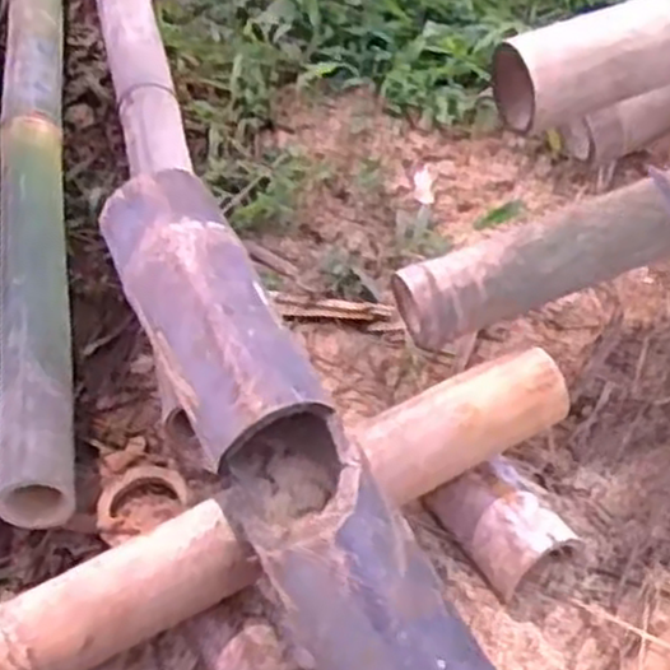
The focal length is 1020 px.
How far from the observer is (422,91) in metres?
1.293

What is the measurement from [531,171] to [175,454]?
21.51 inches

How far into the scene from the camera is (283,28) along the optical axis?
1357mm

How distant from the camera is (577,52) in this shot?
0.687 meters

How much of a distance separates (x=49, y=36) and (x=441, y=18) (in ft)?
1.610

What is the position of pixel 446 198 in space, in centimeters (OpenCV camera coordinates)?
(12.7, -15.3, 117.3)

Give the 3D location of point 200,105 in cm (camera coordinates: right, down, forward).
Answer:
(-16.1, -27.4, 124.8)

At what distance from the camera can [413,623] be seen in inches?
24.23

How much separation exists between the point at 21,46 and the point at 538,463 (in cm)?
80.6

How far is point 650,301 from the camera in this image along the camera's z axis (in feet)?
3.387

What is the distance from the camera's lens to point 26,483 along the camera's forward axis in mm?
784

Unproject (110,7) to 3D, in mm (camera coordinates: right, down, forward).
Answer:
(-279, -404, 1298)

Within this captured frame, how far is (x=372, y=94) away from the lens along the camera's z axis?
1.301 m

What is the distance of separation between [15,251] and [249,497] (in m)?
0.396

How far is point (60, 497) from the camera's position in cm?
80.8

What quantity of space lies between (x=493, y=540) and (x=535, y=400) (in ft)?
0.382

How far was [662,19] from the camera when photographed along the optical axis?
69.9cm
